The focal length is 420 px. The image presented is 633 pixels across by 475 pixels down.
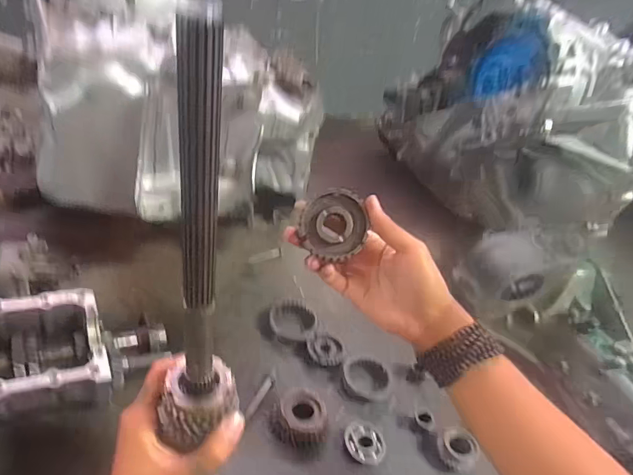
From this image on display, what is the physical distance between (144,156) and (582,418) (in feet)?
2.324

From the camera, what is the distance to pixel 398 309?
43.0 centimetres

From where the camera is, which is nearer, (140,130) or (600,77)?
(140,130)

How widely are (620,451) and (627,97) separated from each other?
0.520 m

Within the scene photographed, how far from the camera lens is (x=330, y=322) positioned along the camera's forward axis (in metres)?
0.695

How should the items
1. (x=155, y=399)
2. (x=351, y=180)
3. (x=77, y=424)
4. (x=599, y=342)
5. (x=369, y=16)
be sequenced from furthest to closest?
(x=369, y=16), (x=351, y=180), (x=599, y=342), (x=77, y=424), (x=155, y=399)

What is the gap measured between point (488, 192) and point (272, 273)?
0.500 metres

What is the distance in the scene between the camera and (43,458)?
1.415ft

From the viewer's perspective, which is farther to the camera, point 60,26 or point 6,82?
point 6,82

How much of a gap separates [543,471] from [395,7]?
232.4 centimetres

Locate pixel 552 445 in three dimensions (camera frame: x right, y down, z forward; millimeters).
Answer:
(194, 177, 372)

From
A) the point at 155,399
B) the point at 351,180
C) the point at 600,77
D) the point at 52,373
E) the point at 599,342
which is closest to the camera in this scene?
the point at 155,399

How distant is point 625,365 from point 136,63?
0.759 metres

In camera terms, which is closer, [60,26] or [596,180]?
[60,26]

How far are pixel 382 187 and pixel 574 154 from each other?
1.671 feet

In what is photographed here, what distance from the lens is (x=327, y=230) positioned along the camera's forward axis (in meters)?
0.416

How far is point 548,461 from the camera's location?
367mm

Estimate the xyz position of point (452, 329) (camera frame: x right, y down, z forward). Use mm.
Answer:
(124, 90, 414)

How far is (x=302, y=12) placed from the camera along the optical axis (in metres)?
2.201

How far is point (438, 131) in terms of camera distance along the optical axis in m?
0.899

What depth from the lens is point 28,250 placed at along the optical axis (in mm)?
556

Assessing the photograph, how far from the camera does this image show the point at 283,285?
74.9 cm

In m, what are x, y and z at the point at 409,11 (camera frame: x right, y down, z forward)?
(0.421, -1.092, 2.292)
